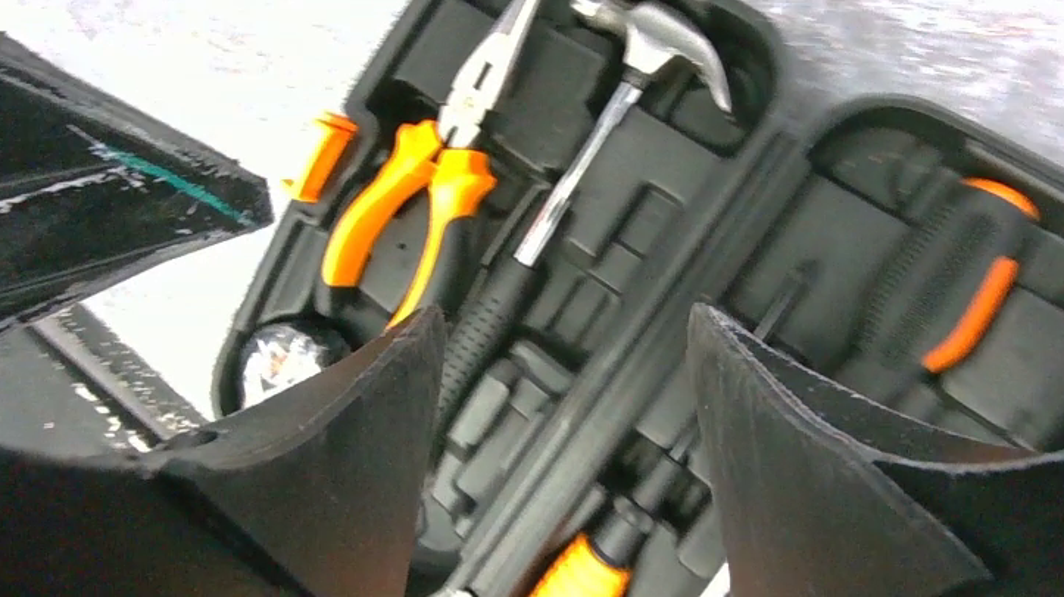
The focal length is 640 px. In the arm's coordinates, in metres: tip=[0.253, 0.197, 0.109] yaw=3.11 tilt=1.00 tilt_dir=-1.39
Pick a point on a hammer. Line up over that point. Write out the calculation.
Hammer: pixel (667, 41)
Where the gripper would land: (632, 313)
Gap right in the picture ≈ 0.013 m
Gap up in the picture ≈ 0.094 m
Picture right, in the arm's axes = (cos(yaw), sin(yaw)) = (cos(3.11), sin(3.11)) = (-1.000, 0.032)
Picture up, in the arm's axes = (-sin(yaw), cos(yaw)) = (-0.032, -1.000)
Move = gap right · picture right + gap up · picture up = 0.013 · (-1.000, 0.032) + 0.094 · (-0.032, -1.000) = (-0.016, -0.094) m
New position = tip + move = (0.253, 0.197) + (-0.016, -0.094) = (0.237, 0.103) m
Distance to move = √((-0.016)² + (-0.094)²) = 0.095 m
Already lined up (within 0.02 m)? 0.095 ≥ 0.02, so no
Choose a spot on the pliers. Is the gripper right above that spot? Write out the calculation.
Pliers: pixel (437, 163)
Where the gripper would land: (632, 313)
Gap right in the picture ≈ -0.074 m
Gap up in the picture ≈ 0.056 m
Picture right, in the arm's axes = (cos(yaw), sin(yaw)) = (cos(3.11), sin(3.11)) = (-1.000, 0.032)
Picture up, in the arm's axes = (-sin(yaw), cos(yaw)) = (-0.032, -1.000)
Move = gap right · picture right + gap up · picture up = -0.074 · (-1.000, 0.032) + 0.056 · (-0.032, -1.000) = (0.072, -0.058) m
New position = tip + move = (0.253, 0.197) + (0.072, -0.058) = (0.325, 0.139) m
Distance to move = √(0.072² + (-0.058)²) = 0.092 m
Lined up (within 0.02 m)? 0.092 ≥ 0.02, so no
